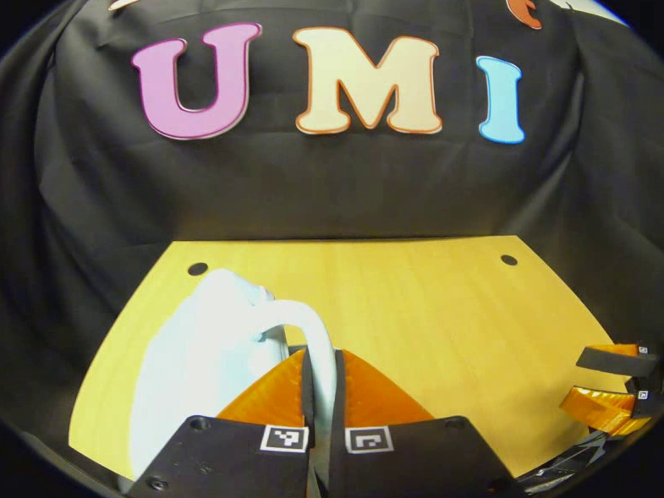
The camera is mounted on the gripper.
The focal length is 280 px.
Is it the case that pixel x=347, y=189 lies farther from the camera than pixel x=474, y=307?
Yep
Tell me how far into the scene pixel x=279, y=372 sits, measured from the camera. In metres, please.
About 0.112 metres
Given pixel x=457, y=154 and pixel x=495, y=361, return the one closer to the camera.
Pixel x=495, y=361
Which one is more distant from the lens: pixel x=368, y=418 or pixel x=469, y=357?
Pixel x=469, y=357
